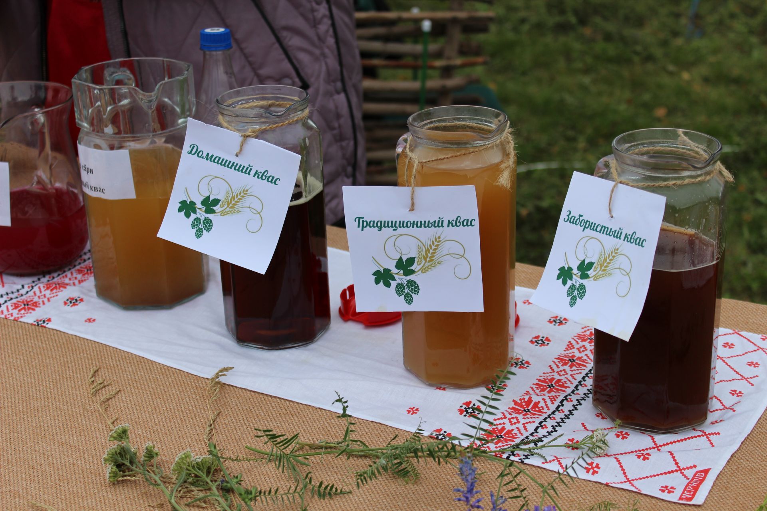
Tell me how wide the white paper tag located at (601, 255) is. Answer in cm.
roughly 8.3 cm

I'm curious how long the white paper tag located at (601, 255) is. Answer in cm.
close to 11.8 cm

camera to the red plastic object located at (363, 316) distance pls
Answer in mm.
1216 mm or so.

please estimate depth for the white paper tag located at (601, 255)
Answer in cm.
It's about 98.3 cm away.

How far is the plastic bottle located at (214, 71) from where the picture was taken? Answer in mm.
The camera is 1253 mm from the plastic bottle located at (214, 71).

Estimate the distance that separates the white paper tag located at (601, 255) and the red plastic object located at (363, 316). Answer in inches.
Close to 12.4 in.

